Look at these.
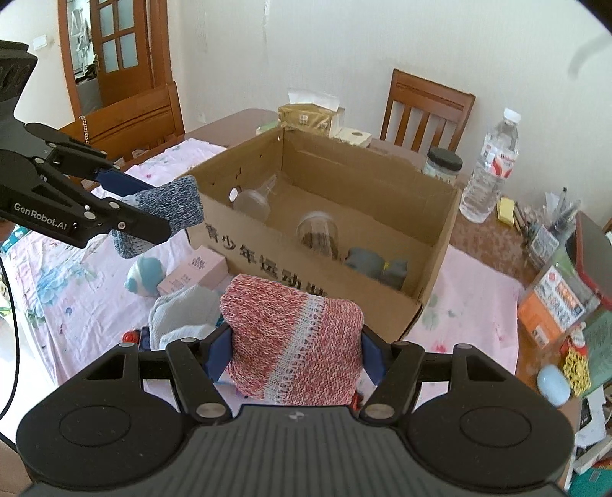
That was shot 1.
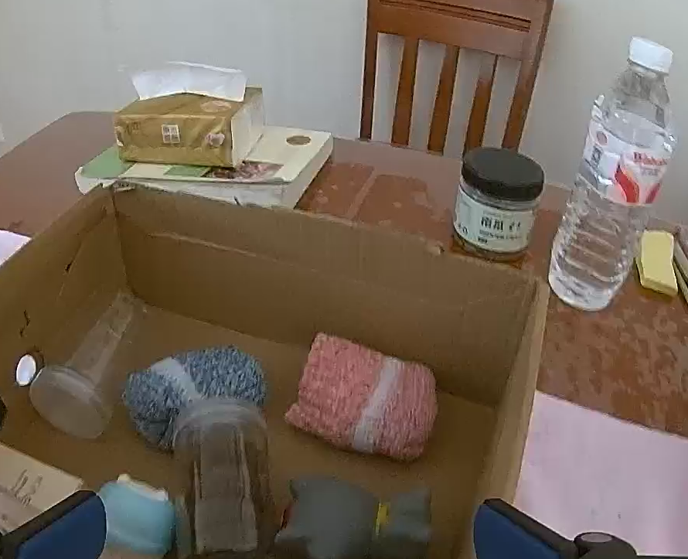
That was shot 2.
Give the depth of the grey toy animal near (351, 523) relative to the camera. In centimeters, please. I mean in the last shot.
~25.0 cm
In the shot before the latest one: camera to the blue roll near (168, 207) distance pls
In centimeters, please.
~17.6 cm
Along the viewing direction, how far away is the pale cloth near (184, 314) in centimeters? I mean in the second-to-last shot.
~24.2 cm
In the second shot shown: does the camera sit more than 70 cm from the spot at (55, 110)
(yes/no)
yes
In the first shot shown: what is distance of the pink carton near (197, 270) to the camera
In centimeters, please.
~30.8 cm
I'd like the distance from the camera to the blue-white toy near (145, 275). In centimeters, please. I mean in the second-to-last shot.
~28.6 cm
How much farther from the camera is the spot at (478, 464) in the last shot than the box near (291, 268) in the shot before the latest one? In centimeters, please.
6.5 cm
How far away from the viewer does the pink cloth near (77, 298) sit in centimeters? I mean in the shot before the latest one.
~29.6 cm
